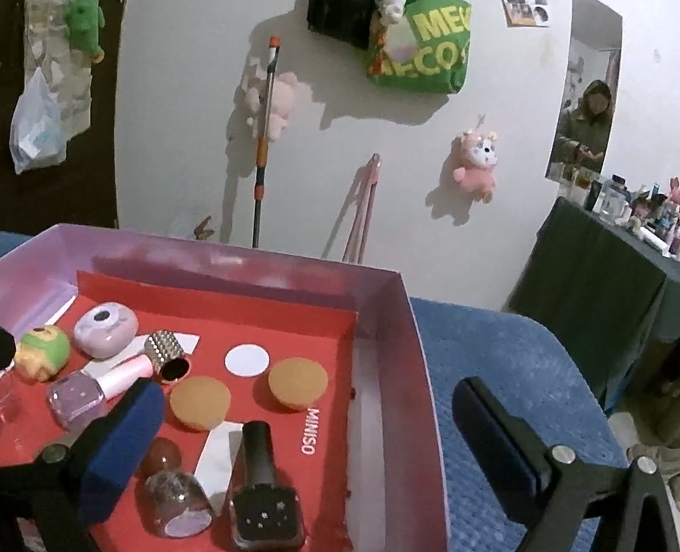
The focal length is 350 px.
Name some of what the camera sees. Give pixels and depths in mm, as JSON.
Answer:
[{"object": "small glitter bottle", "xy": [178, 498], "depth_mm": 122}, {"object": "black polish bottle", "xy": [265, 489], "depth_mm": 142}]

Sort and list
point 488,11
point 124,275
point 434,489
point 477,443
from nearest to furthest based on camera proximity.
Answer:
point 477,443 < point 434,489 < point 124,275 < point 488,11

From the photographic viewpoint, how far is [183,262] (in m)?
0.260

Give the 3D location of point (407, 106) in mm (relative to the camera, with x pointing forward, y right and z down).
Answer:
(1110, 245, -591)

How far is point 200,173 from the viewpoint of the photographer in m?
1.241

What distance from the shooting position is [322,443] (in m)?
0.193

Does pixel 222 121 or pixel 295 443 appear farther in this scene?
pixel 222 121

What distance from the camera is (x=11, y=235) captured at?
335 millimetres

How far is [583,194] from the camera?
1128mm

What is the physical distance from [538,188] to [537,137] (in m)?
0.208

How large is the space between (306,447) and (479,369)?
17.2 centimetres

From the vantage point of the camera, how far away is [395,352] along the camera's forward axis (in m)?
0.219

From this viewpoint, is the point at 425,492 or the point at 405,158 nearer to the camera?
the point at 425,492

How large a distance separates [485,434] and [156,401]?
0.099m

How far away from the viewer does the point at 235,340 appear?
0.259 m

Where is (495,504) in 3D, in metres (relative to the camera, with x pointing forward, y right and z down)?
(0.167, 0.100, 0.139)

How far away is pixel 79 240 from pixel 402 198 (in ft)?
3.770

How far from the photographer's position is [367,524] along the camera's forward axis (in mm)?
151
